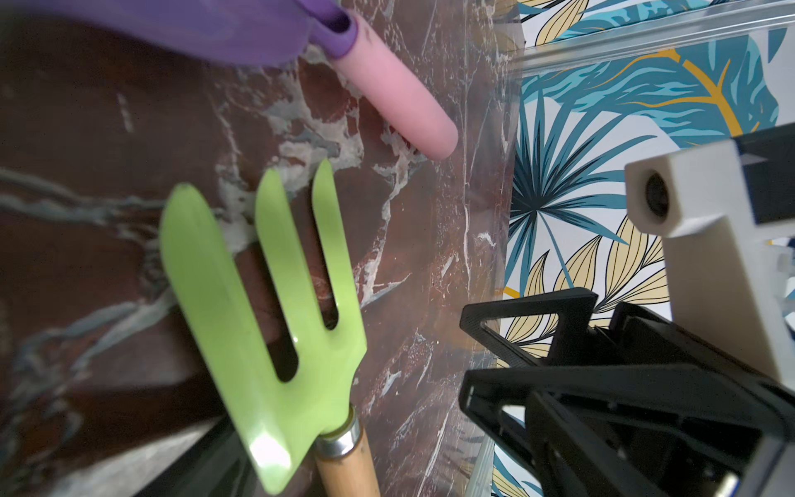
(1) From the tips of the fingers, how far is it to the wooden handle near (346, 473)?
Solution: 0.048 m.
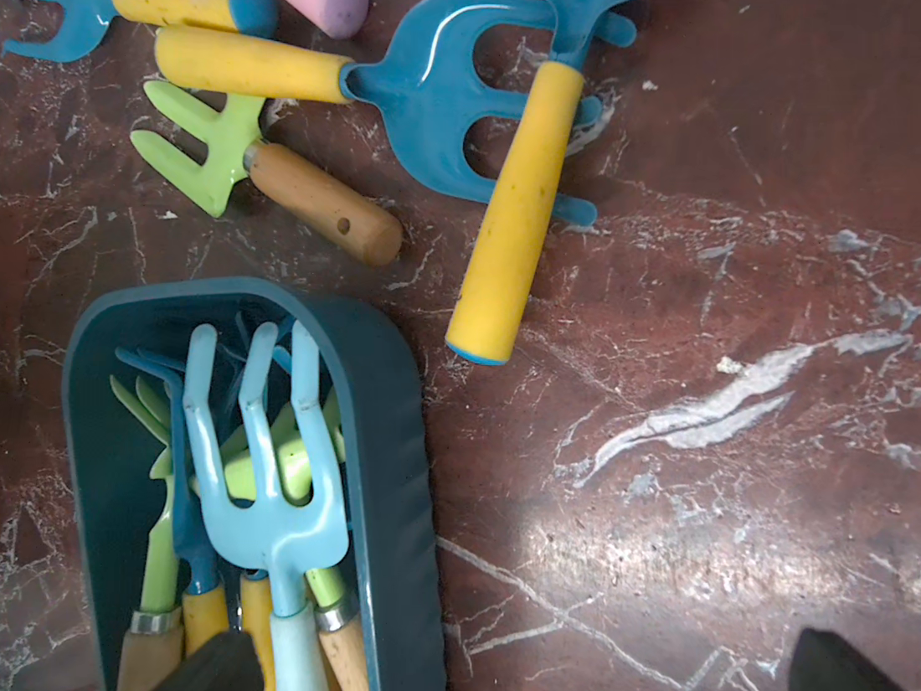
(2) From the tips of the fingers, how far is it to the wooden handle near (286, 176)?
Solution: 0.222 m.
